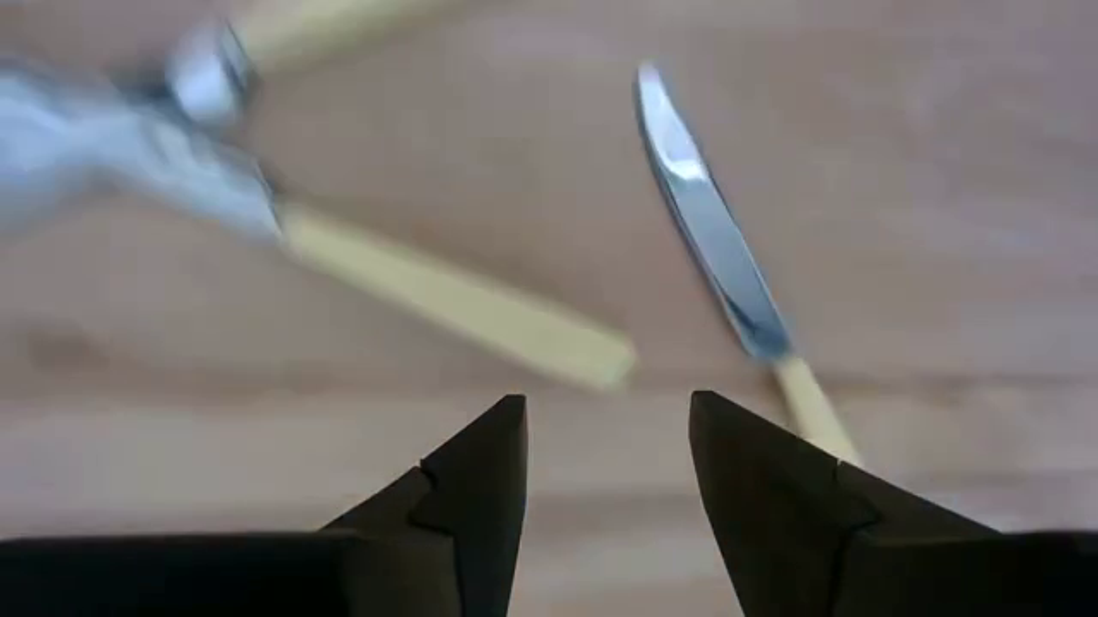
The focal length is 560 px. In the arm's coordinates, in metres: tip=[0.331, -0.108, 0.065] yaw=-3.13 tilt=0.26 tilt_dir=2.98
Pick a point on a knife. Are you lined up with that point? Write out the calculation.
Knife: at (721, 257)
Where the gripper would land: (532, 295)
Error right in the image ≈ 0.061 m
Error up in the image ≈ 0.008 m
Image right, in the arm's axes = (cos(yaw), sin(yaw)) = (cos(-3.13), sin(-3.13)) = (-1.000, -0.012)
Image up, in the arm's axes = (-sin(yaw), cos(yaw)) = (0.012, -1.000)
Move = error right * image right + error up * image up = 0.061 * (-1.000, -0.012) + 0.008 * (0.012, -1.000) = (-0.061, -0.009) m
New position = tip + move = (0.331, -0.108) + (-0.061, -0.009) = (0.270, -0.117) m
Length of the move = sqrt((-0.061)^2 + (-0.009)^2) = 0.062 m
Lined up (within 0.02 m)? 0.062 >= 0.02, so no
